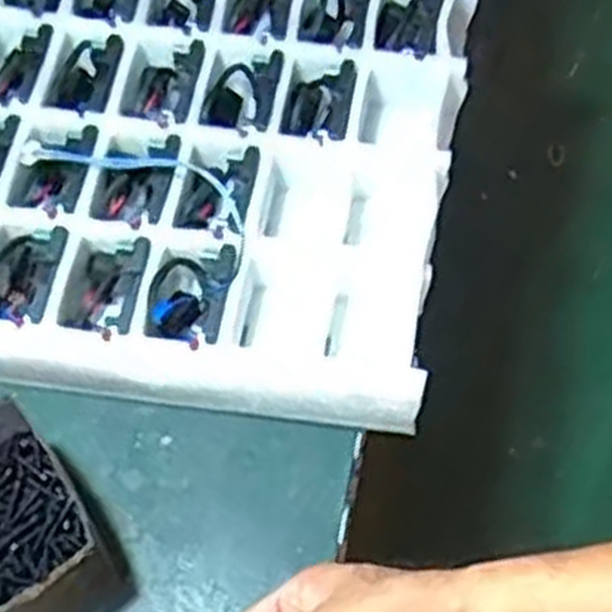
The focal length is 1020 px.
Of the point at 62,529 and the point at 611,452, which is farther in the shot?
the point at 611,452

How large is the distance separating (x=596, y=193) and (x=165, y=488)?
1.225m

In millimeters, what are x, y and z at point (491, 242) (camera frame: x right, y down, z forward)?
(308, -105, 1703)

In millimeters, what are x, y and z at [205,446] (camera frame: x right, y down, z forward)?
(-78, 109, 787)

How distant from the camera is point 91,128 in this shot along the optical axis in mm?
845

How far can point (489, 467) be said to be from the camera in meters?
1.483

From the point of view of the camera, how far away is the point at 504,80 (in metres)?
1.866

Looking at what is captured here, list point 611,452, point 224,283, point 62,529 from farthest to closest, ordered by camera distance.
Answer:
1. point 611,452
2. point 224,283
3. point 62,529

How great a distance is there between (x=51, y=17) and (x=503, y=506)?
0.916m

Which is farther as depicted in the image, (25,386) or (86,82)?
(86,82)

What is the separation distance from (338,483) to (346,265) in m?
0.186

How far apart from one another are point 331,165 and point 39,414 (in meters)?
0.309

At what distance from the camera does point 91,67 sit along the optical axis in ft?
2.921

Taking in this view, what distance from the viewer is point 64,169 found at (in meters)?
0.829

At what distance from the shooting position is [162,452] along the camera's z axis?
78.6 centimetres

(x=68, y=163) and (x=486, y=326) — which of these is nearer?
(x=68, y=163)

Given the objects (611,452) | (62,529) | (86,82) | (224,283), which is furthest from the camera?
(611,452)

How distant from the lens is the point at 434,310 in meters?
1.642

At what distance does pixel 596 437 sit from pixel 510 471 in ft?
0.560

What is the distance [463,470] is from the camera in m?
1.459

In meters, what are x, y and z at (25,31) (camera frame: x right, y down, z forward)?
(-0.239, -0.233, 0.899)

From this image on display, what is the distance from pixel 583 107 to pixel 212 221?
47.05 inches

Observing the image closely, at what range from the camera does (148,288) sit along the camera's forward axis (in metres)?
0.780
